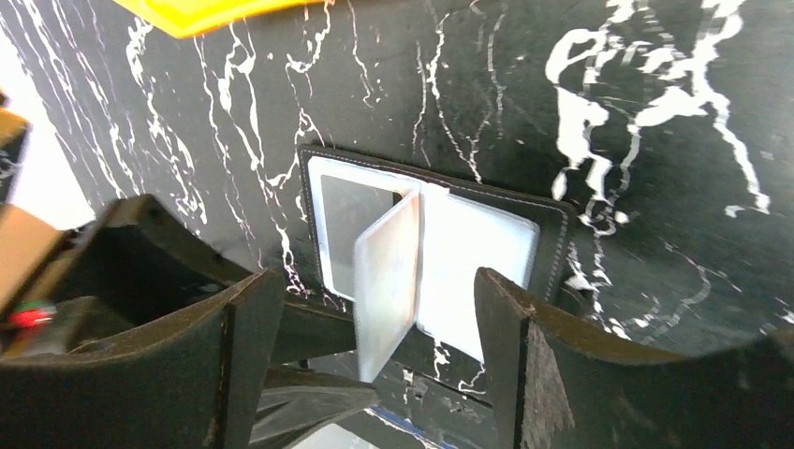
Query: From the wrist camera, does the card holder @ (x=412, y=224) show up left or right of the gripper?
Result: Right
Query: Tell me the along-axis distance from the gripper's tips to the card holder @ (x=412, y=224). Report lengths in centimeters.
Result: 5.2 centimetres
